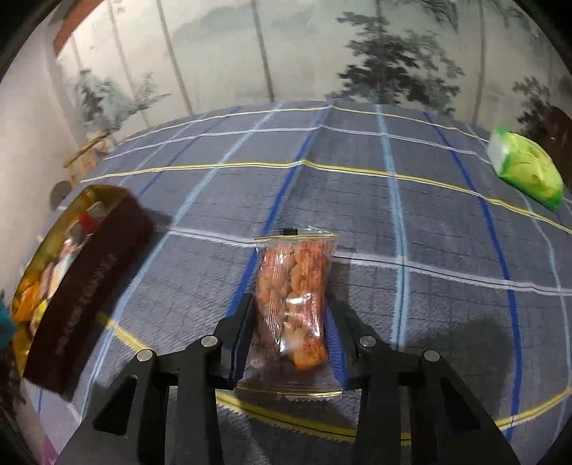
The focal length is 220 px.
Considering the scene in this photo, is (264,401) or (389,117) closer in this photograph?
(264,401)

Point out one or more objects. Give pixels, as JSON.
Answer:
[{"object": "tin", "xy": [82, 272]}]

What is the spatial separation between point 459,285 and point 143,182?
0.399 metres

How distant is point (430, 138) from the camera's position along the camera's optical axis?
25.1cm

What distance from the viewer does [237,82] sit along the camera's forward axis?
0.827 metres

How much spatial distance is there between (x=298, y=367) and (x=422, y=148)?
29.0 cm

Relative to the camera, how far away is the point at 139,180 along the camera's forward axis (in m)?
0.288

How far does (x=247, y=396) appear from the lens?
98mm

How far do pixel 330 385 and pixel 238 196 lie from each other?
17.8cm

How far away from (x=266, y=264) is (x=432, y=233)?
0.131 metres

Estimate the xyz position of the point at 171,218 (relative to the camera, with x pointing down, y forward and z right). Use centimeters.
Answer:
(-2.5, 20.6, -12.1)

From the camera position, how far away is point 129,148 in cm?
46.1

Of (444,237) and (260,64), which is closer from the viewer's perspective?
(444,237)

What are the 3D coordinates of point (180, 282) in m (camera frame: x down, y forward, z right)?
(0.031, 0.153, -0.082)

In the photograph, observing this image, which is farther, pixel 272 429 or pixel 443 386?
pixel 272 429

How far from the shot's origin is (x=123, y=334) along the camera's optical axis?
0.417 ft

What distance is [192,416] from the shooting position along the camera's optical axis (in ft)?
0.135

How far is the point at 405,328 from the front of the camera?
10.9 centimetres
